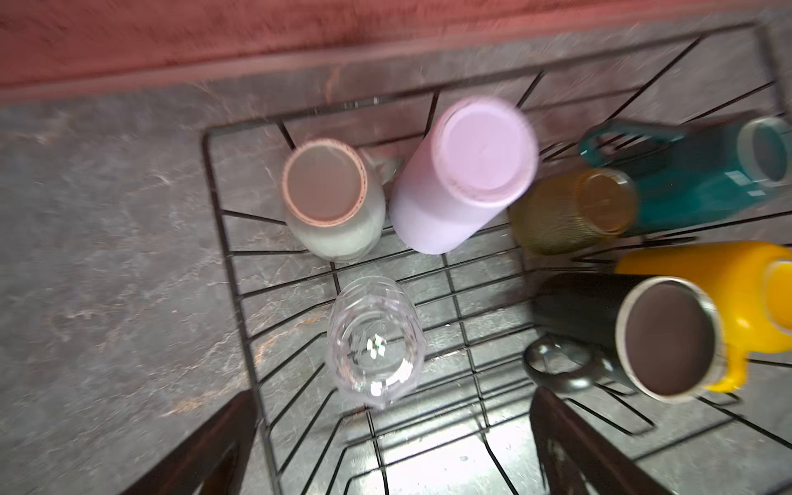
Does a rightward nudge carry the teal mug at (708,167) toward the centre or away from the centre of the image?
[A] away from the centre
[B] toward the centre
[A]
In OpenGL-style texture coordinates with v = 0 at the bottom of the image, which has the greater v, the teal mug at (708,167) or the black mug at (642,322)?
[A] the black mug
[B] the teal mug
[B]
